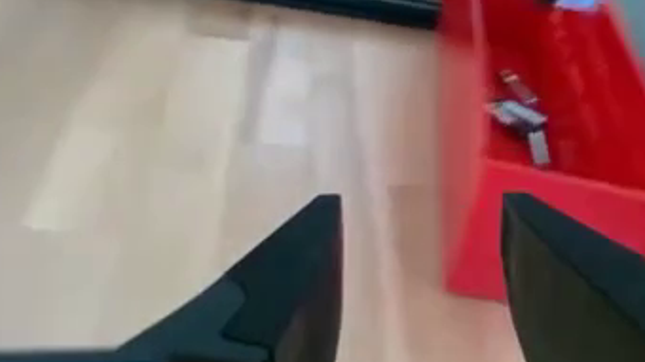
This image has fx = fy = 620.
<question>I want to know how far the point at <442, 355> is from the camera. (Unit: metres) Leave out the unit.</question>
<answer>0.300</answer>
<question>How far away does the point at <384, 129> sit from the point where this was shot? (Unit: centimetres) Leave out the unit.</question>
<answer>41.0</answer>
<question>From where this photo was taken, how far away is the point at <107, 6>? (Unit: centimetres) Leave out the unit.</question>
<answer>45.2</answer>
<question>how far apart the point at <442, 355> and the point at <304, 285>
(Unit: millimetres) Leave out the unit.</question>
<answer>247</answer>
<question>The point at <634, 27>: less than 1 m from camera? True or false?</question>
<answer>false</answer>
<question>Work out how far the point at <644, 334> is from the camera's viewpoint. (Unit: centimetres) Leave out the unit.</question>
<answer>6.1</answer>
